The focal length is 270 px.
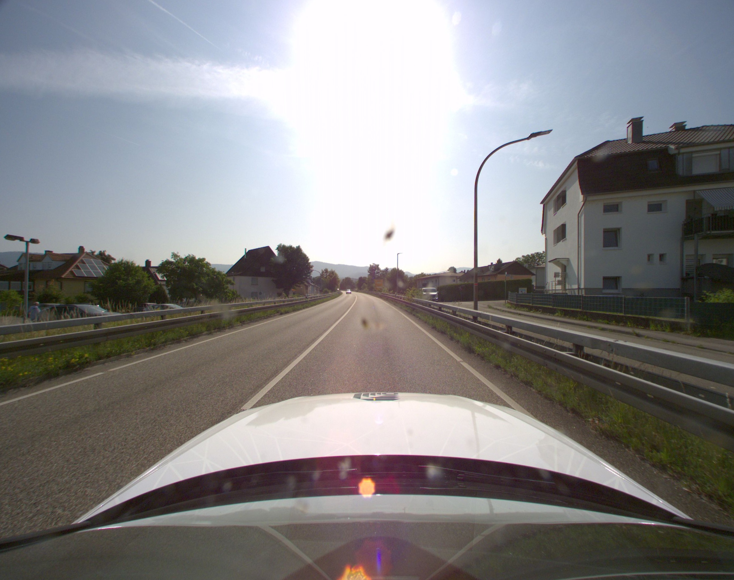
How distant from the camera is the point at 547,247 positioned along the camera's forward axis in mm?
27378

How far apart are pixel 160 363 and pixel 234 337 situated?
334cm

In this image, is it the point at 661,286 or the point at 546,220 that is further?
the point at 546,220

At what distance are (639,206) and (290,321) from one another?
2231cm

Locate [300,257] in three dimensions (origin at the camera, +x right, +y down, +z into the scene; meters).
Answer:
(-15.18, -6.52, 58.11)

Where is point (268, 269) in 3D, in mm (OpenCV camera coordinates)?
(-22458, -4122, 59350)

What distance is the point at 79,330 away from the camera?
6.43 metres

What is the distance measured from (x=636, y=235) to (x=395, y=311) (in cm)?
1593

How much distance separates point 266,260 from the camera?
194 ft

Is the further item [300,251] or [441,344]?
[300,251]

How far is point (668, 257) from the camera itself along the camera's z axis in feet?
55.2

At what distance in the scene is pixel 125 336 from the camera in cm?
692

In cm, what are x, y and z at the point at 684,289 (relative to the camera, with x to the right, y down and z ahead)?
(1859, 5, 1633)

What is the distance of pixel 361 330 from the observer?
10.0 m

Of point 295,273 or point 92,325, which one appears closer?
point 92,325

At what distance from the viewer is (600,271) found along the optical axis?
18.0 metres

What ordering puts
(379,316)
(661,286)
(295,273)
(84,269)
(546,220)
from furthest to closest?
1. (295,273)
2. (84,269)
3. (546,220)
4. (661,286)
5. (379,316)

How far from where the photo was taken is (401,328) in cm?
1034

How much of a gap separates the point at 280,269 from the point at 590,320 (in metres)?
52.2

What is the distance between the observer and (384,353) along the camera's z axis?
21.5 feet

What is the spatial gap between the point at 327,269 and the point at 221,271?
5129cm

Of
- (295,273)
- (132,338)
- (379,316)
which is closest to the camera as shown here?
(132,338)

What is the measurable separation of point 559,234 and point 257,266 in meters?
52.4
